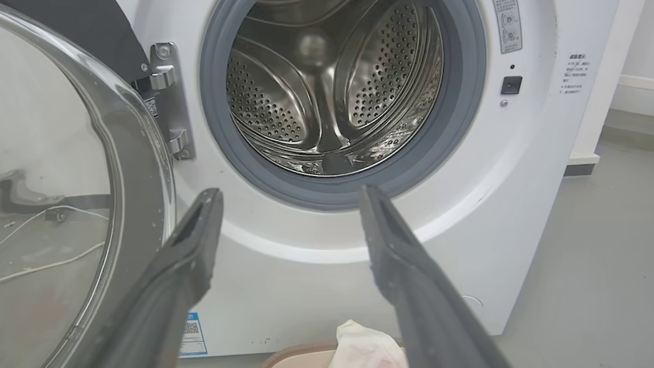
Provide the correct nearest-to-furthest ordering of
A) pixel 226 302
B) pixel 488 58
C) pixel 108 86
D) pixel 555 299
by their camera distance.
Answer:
pixel 108 86 → pixel 488 58 → pixel 226 302 → pixel 555 299

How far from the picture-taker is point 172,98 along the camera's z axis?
40.5 centimetres

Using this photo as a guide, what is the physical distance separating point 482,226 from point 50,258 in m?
0.519

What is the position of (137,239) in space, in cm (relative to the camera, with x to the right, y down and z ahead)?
(-17.5, 5.1, 31.3)

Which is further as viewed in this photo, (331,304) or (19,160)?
(331,304)

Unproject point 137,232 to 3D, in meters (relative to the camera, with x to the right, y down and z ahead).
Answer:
(-0.174, 0.045, 0.312)

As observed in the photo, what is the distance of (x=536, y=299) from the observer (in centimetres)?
79.5

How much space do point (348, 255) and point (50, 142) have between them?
1.321 ft

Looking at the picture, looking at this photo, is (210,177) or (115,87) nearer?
(115,87)

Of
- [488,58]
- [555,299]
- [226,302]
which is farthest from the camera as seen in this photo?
[555,299]

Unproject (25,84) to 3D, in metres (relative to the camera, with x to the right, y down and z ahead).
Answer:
(-0.198, -0.065, 0.211)

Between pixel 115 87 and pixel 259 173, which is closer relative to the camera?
pixel 115 87

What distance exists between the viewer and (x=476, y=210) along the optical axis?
0.515 meters

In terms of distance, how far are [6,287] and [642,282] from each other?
44.51 inches

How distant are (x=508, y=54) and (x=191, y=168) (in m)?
0.419

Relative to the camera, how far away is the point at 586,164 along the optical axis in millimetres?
1247

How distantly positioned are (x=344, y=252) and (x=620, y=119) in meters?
1.695

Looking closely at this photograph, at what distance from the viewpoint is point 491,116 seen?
0.470 metres

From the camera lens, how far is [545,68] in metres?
0.435

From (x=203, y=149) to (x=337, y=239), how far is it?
0.233m

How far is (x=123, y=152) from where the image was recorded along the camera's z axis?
0.892 ft

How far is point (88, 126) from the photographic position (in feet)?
0.830

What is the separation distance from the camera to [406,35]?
73.6cm
